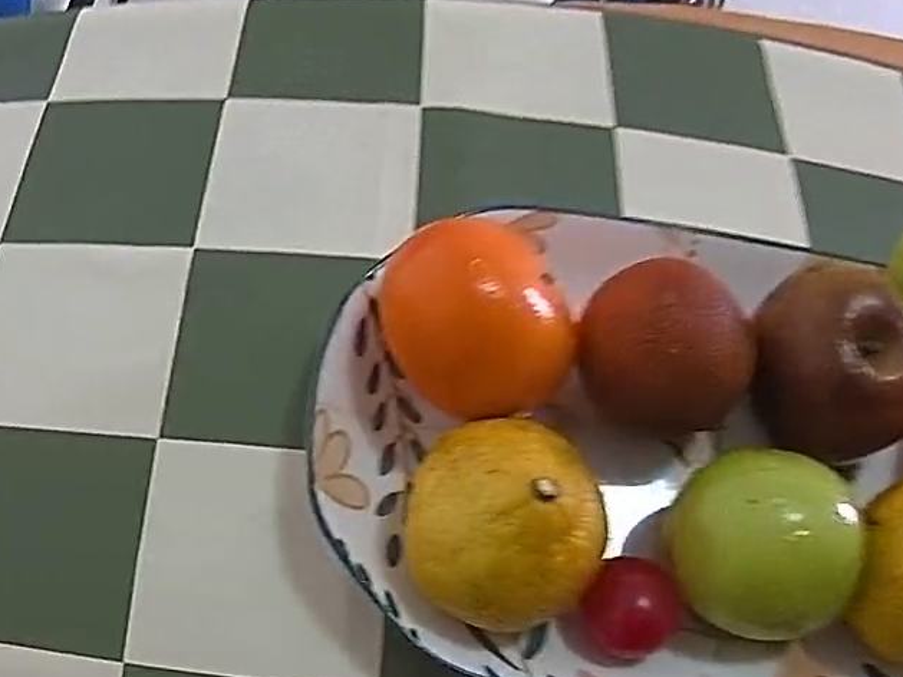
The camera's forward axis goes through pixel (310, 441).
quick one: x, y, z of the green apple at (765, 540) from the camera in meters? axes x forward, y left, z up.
(0.214, -0.118, -0.022)
